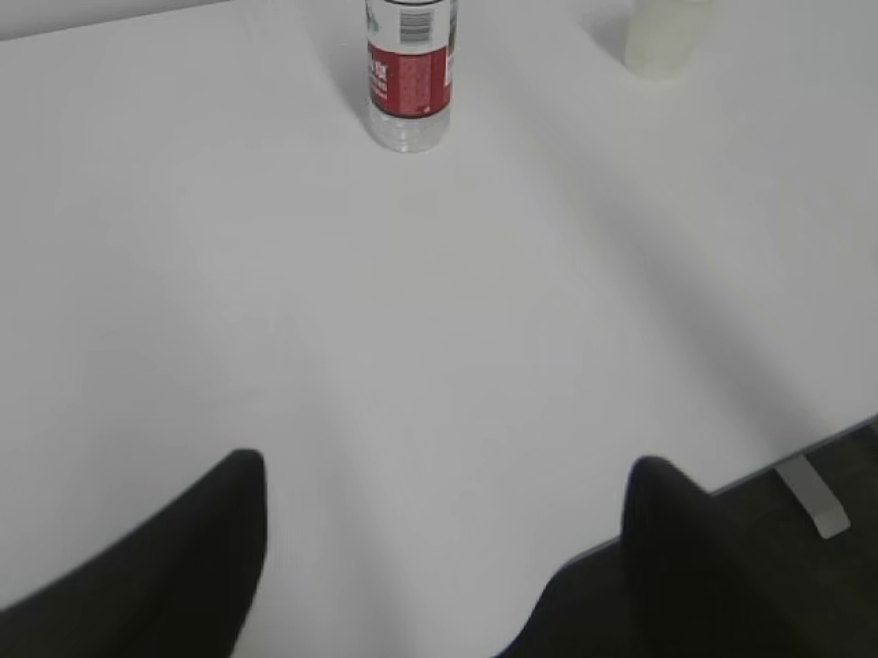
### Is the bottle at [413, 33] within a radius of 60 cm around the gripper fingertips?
Yes

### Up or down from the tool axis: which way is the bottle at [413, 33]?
Up

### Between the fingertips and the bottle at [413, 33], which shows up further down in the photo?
The fingertips

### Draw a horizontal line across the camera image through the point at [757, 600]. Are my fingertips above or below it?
Above

